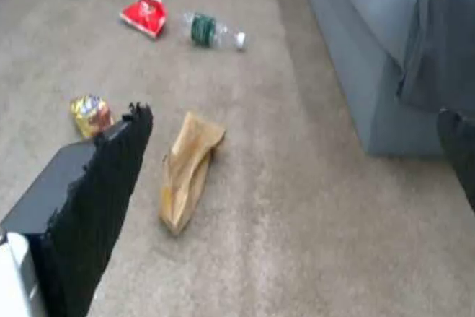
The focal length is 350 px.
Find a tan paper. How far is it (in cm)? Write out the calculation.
Location: (188, 170)
Edge pixels: (163, 164), (205, 181)
Apparent span = √((205 − 163)² + (181 − 164)²) = 45 px
Physical span ≈ 8.1 cm
Distance from the camera = focal length × physical span ÷ apparent span = 350 × 8.1 ÷ 45 = 63.0 cm
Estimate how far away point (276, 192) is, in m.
0.637
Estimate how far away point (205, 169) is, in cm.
64.1
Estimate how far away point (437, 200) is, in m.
0.645
